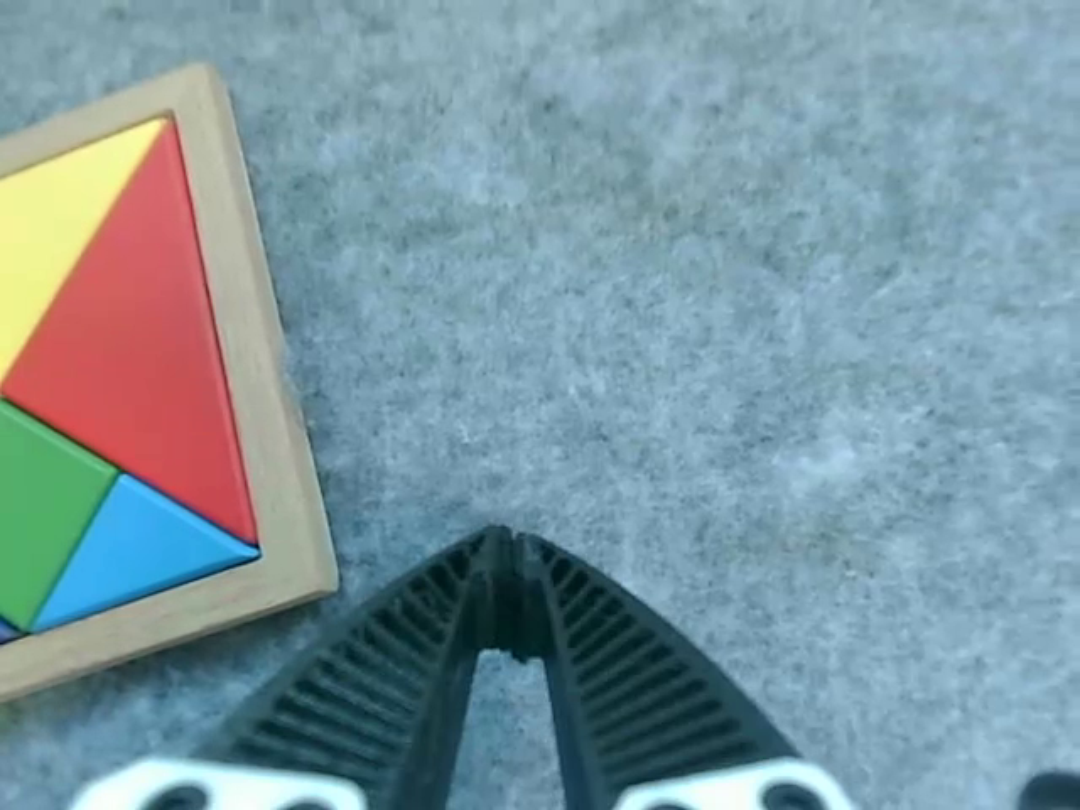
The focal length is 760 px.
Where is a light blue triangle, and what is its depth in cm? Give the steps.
Location: (144, 547)
Opposite edges: (110, 489), (146, 595)
Span in pixels = sqrt((146 - 110)^2 + (595 - 489)^2) = 112 px
Physical span ≈ 2.2 cm
Distance = focal length * physical span / span in pixels = 760 * 2.2 / 112 = 14.9 cm
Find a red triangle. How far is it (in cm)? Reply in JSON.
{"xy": [118, 370], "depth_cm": 15.5}
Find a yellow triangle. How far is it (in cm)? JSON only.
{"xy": [58, 201], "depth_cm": 16.8}
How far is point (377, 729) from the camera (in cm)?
8.4
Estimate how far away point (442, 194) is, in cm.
16.3
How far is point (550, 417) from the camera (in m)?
0.15
